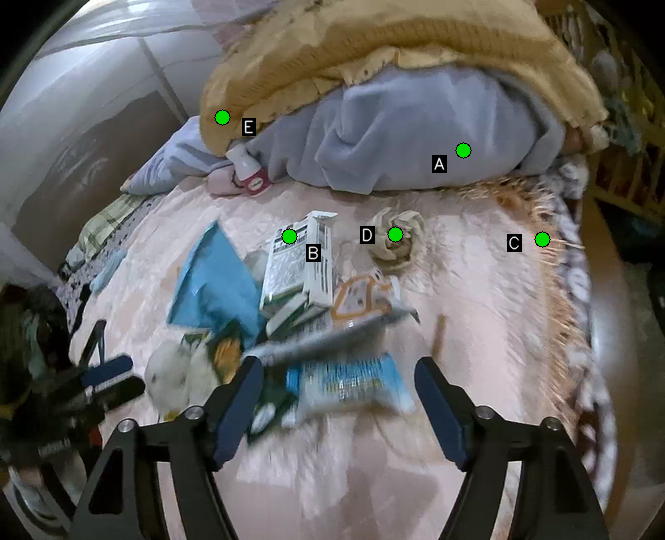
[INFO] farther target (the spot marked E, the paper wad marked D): spot marked E
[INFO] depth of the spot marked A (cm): 18.0
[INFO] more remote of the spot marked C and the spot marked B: spot marked B
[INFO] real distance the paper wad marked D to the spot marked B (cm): 10.5
